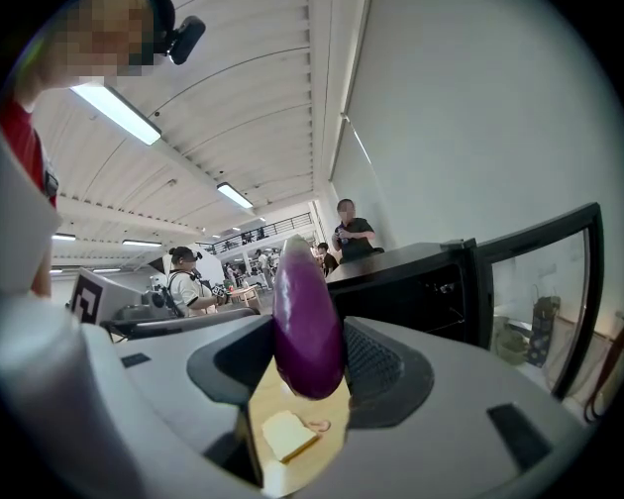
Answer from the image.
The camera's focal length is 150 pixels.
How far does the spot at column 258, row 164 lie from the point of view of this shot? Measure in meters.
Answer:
2.324 m, roughly.
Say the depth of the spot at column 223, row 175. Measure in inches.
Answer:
87.7 in.
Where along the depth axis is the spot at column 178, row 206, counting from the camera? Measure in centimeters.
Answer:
Maybe 244.8 cm.
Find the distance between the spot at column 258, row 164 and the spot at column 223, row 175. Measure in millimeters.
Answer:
647 mm
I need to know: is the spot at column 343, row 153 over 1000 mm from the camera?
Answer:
Yes.
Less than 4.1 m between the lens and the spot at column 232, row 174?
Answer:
Yes.
